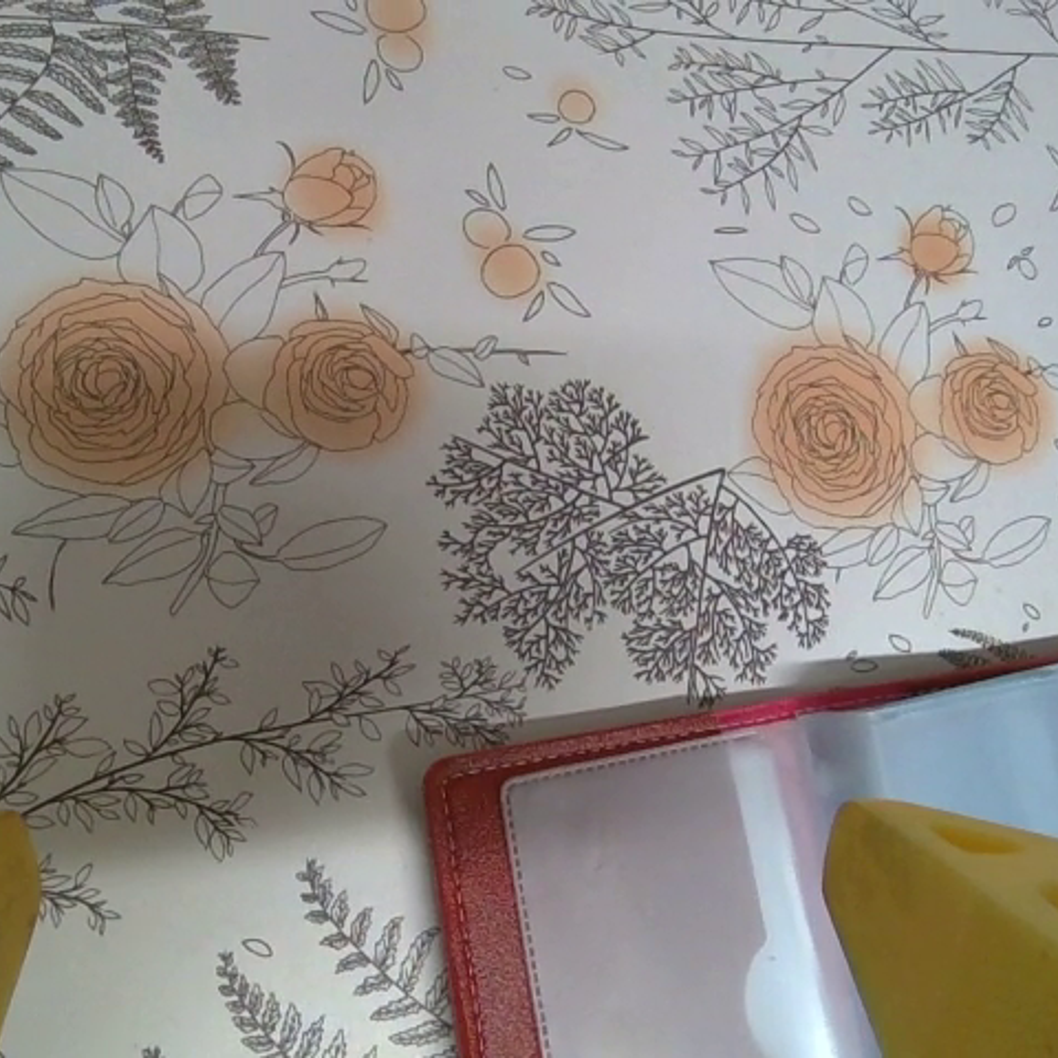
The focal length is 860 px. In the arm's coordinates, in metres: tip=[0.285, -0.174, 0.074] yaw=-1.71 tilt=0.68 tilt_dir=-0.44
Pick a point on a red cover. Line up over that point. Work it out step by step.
Red cover: at (463, 783)
Where the gripper would land: (352, 791)
Error right in the image: about 0.019 m
Error up in the image: about 0.001 m
Image right, in the arm's axes = (cos(yaw), sin(yaw)) = (cos(-1.71), sin(-1.71)) = (-0.139, -0.990)
Image up, in the arm's axes = (-sin(yaw), cos(yaw)) = (0.990, -0.139)
Move = error right * image right + error up * image up = 0.019 * (-0.139, -0.990) + 0.001 * (0.990, -0.139) = (-0.002, -0.019) m
New position = tip + move = (0.285, -0.174) + (-0.002, -0.019) = (0.283, -0.193) m
Length of the move = sqrt((-0.002)^2 + (-0.019)^2) = 0.019 m
Lined up before moving (within 0.02 m)? 0.019 < 0.02, so yes
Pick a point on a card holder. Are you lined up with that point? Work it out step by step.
Card holder: at (668, 865)
Where the gripper would land: (352, 791)
Error right in the image: about 0.057 m
Error up in the image: about -0.014 m
Image right, in the arm's axes = (cos(yaw), sin(yaw)) = (cos(-1.71), sin(-1.71)) = (-0.139, -0.990)
Image up, in the arm's axes = (-sin(yaw), cos(yaw)) = (0.990, -0.139)
Move = error right * image right + error up * image up = 0.057 * (-0.139, -0.990) + (-0.014) * (0.990, -0.139) = (-0.022, -0.054) m
New position = tip + move = (0.285, -0.174) + (-0.022, -0.054) = (0.263, -0.228) m
Length of the move = sqrt((-0.022)^2 + (-0.054)^2) = 0.058 m
Lined up (within 0.02 m)? 0.058 >= 0.02, so no
